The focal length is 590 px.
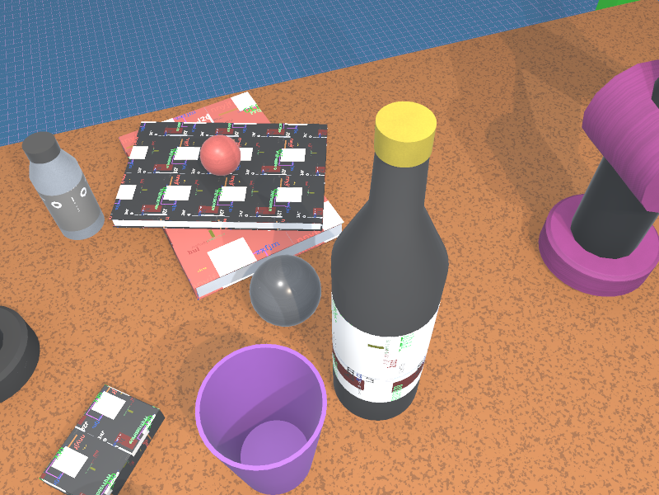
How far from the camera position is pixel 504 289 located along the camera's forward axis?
586mm

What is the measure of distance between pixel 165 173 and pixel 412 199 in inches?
15.63

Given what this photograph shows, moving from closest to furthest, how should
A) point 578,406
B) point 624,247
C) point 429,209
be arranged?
point 578,406
point 624,247
point 429,209

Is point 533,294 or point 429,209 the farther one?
point 429,209

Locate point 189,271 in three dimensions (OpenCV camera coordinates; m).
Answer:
(-0.138, 0.023, 0.578)

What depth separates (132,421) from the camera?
0.488m

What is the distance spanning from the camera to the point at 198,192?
622mm

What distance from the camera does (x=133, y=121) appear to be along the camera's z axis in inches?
29.24

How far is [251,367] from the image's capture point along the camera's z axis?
44.2 cm

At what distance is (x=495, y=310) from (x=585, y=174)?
0.736 feet

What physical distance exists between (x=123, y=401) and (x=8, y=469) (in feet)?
0.348

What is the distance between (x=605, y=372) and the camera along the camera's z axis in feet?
1.746

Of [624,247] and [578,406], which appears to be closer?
[578,406]

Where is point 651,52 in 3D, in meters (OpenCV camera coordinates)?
(0.445, -0.270, 0.816)

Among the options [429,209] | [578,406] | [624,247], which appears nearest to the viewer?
[578,406]

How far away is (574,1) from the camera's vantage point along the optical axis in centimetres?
203.5

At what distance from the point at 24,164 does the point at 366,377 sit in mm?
507

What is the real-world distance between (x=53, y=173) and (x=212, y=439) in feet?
1.017

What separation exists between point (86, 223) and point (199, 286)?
0.493 ft

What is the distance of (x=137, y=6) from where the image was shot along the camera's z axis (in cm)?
204.9

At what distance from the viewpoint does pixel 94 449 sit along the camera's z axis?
1.557 ft

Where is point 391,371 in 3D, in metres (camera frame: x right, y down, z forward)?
(0.045, 0.091, 0.431)

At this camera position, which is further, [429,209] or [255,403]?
[429,209]
